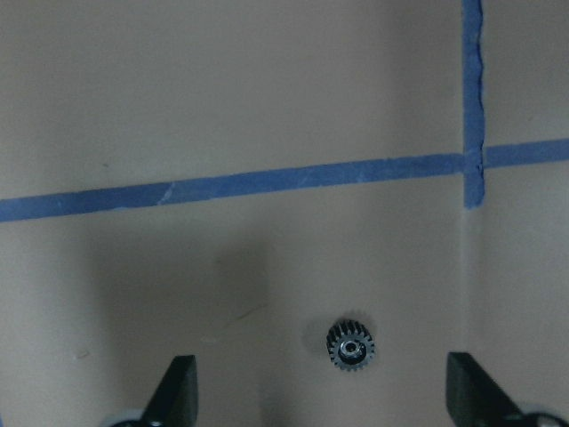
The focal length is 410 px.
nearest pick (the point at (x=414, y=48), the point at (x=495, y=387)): the point at (x=495, y=387)
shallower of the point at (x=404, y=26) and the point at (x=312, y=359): the point at (x=404, y=26)
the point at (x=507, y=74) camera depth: 181 millimeters
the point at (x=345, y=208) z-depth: 190 millimeters
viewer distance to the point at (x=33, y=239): 187 millimeters
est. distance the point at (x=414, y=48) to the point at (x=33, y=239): 190 millimeters
